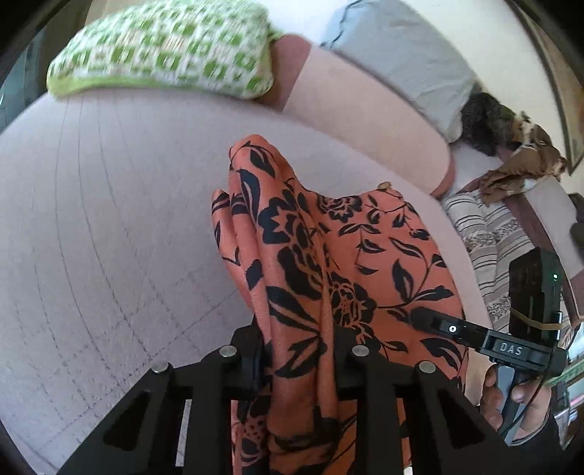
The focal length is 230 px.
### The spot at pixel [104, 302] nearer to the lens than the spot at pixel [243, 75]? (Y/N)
Y

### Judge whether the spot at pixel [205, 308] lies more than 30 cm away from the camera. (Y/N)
N

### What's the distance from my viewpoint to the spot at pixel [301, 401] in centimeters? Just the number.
7.3

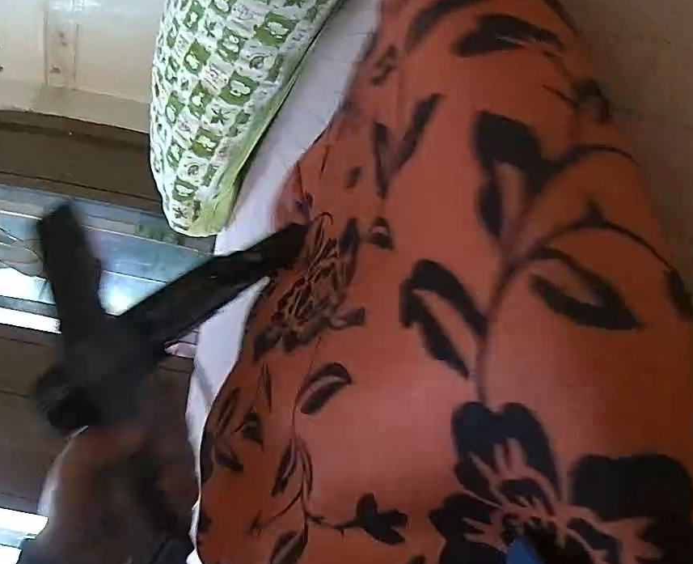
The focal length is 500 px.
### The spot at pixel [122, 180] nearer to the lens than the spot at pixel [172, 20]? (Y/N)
N

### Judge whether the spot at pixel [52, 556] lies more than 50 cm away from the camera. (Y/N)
N

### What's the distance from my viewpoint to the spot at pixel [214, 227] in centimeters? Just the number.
76.3

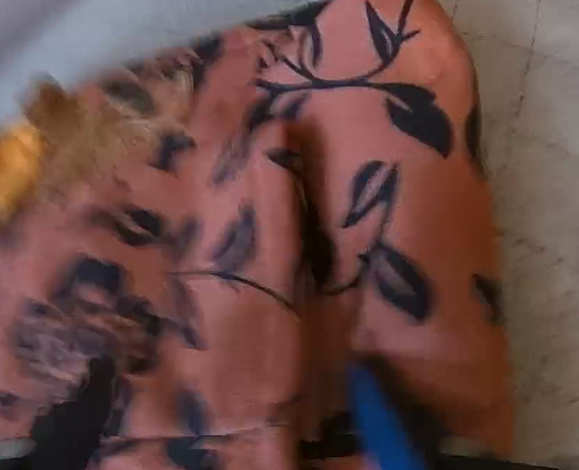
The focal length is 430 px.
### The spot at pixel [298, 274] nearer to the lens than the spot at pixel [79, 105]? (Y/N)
Y

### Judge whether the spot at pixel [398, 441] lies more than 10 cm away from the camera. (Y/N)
N

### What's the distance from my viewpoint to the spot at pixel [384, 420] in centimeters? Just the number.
8.0

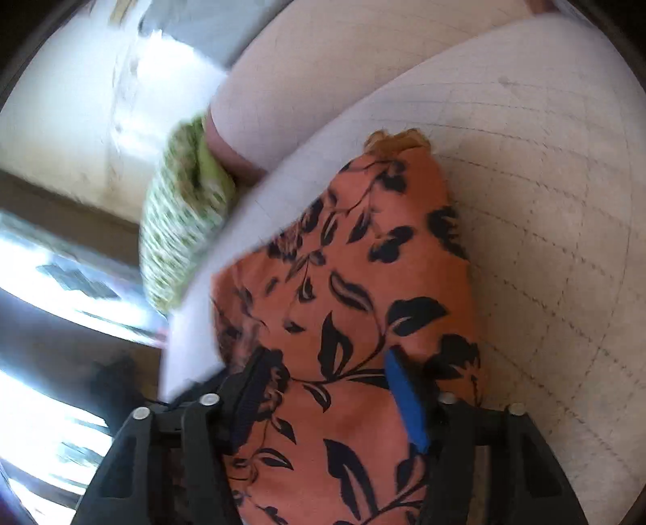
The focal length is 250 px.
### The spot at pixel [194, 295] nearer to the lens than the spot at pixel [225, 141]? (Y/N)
N

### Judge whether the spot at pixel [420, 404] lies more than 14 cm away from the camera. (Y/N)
N

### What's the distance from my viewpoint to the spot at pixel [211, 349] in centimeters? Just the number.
36.7

